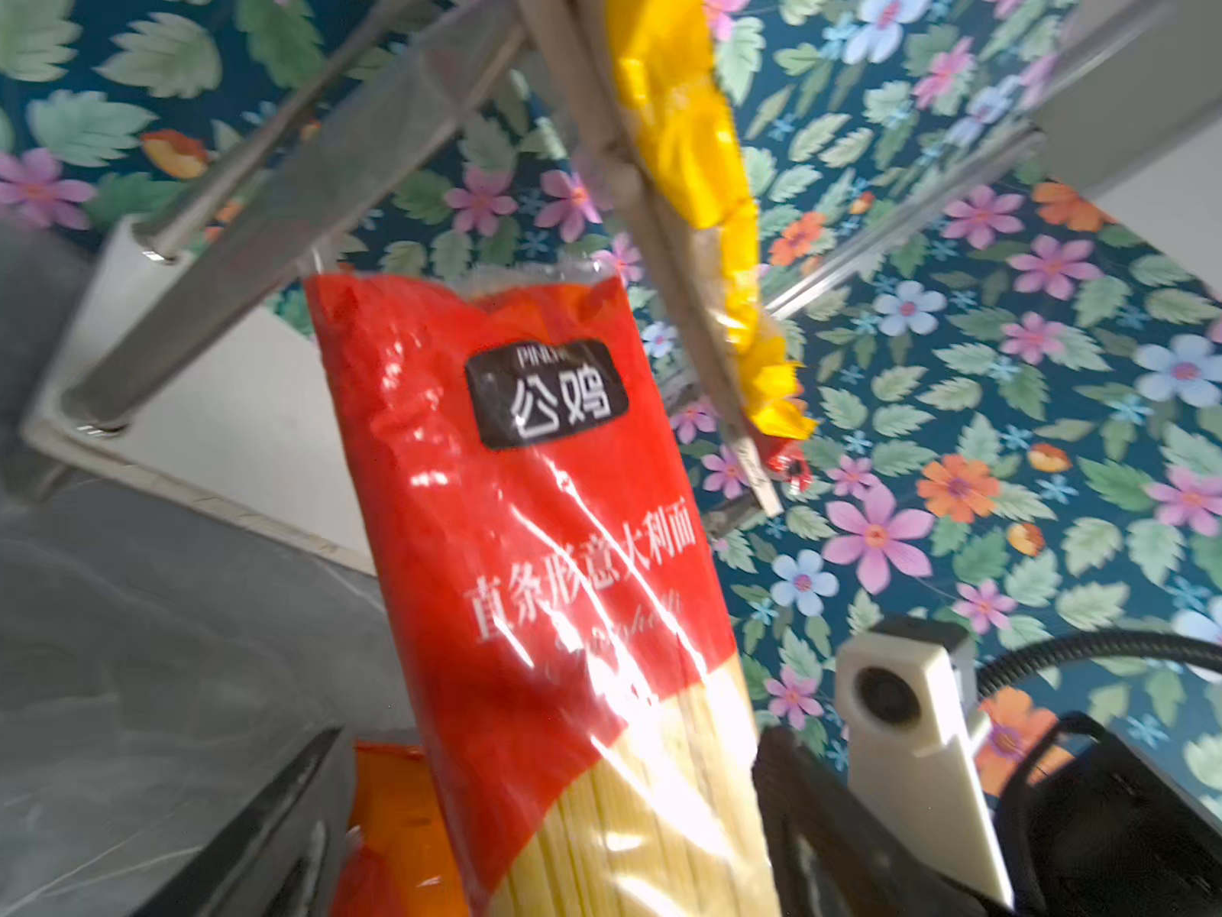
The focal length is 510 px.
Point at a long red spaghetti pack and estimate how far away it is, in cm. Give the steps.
Position in the image: (554, 516)
Edge pixels: (394, 636), (710, 552)
Apparent span = √((710 − 394)² + (636 − 552)²) = 327 px
True span ≈ 9.9 cm
Distance = focal length × true span ÷ apparent span = 510 × 9.9 ÷ 327 = 15.4 cm
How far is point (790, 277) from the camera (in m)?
0.823
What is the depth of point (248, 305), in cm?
23.2
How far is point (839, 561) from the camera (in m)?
0.760
